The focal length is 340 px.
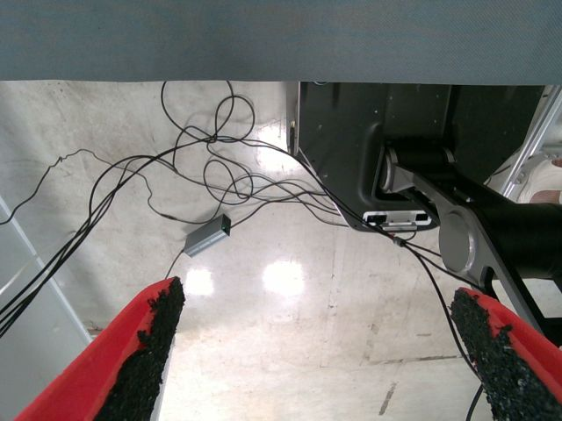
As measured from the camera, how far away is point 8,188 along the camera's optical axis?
4.237ft

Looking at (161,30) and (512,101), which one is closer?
(161,30)

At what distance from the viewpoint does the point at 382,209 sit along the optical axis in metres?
1.01

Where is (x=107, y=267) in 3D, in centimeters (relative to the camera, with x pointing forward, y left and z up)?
(161.8, 85.5, -25.8)

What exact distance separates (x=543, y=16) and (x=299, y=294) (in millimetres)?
1730

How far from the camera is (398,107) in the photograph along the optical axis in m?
0.86

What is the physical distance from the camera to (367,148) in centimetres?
90.6

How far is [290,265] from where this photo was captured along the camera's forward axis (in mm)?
1675

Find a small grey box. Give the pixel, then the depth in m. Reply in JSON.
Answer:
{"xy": [206, 238], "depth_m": 1.375}

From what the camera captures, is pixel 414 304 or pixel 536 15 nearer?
pixel 536 15

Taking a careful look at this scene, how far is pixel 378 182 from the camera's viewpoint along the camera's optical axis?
946 mm

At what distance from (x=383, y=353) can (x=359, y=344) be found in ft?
0.81

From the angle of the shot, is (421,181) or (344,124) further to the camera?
(344,124)

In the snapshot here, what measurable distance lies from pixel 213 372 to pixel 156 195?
5.140 ft

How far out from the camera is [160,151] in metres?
1.23

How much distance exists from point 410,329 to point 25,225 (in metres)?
2.13

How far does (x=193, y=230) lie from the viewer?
1.49m

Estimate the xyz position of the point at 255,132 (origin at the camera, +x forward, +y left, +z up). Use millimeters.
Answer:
(1201, 109, 288)
